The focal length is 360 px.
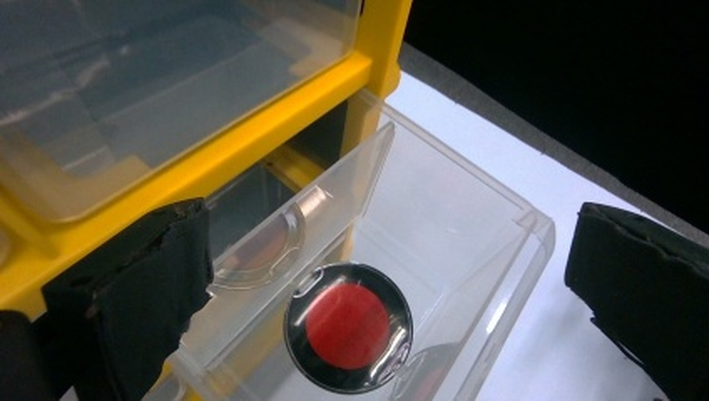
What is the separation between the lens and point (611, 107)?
1.132 m

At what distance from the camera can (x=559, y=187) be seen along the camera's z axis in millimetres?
417

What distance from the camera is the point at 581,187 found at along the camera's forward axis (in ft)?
1.384

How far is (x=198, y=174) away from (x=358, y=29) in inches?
3.21

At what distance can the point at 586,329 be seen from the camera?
12.68 inches

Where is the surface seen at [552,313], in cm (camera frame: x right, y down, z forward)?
(18.2, 10.3, 32.7)

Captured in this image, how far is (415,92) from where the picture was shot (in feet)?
1.603

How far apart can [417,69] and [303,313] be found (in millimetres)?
1496

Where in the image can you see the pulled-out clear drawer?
(467, 218)

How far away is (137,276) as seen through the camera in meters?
0.062

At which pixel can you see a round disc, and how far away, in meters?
(348, 326), 0.172 meters

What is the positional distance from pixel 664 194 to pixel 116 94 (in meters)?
1.503

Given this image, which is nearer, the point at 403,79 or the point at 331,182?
the point at 331,182

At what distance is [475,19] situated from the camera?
131.6 centimetres

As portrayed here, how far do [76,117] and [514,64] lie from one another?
4.762ft

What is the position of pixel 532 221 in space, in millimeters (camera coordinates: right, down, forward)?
(68, 8, 136)

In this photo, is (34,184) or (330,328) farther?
(330,328)

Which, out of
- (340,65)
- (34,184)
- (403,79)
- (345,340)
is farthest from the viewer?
(403,79)

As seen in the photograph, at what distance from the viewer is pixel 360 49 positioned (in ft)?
0.472
